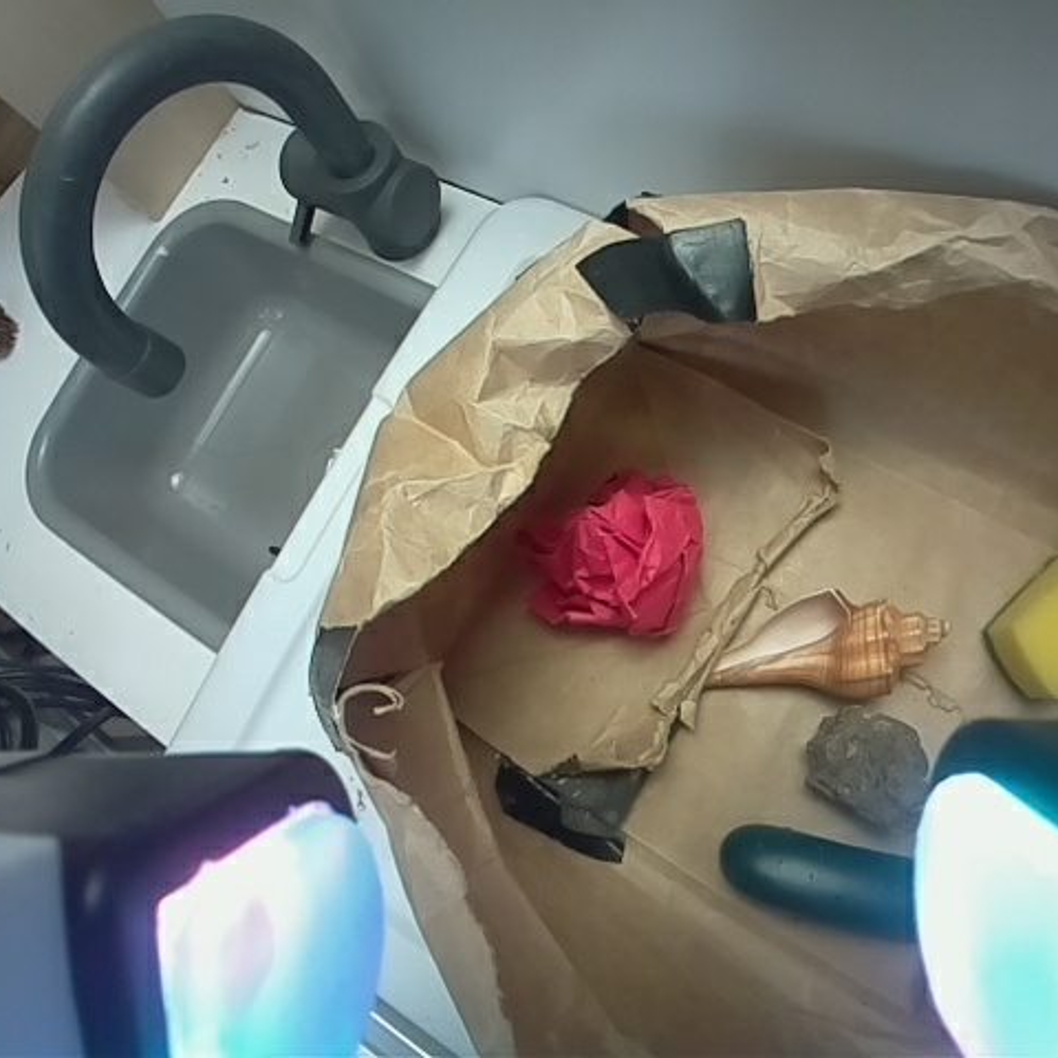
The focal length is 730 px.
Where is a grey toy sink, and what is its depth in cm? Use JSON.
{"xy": [225, 422], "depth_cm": 40.7}
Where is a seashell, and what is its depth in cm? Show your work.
Position in the image: (838, 649)
Opposite edges: (823, 693), (832, 592)
Apparent size = sqrt((832 - 823)^2 + (693 - 592)^2) = 101 px
Physical size ≈ 3.1 cm
Distance from the camera = focal length * physical size / apparent size = 730 * 3.1 / 101 = 22.4 cm
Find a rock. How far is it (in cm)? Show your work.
Position in the image: (867, 763)
Opposite edges: (851, 814), (884, 714)
Apparent size = sqrt((884 - 851)^2 + (814 - 714)^2) = 105 px
Physical size ≈ 3.0 cm
Distance from the camera = focal length * physical size / apparent size = 730 * 3.0 / 105 = 20.9 cm
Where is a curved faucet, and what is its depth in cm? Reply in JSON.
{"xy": [65, 199], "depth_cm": 20.2}
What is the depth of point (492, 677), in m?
0.25
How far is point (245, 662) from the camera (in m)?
0.28
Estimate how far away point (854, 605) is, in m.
0.24
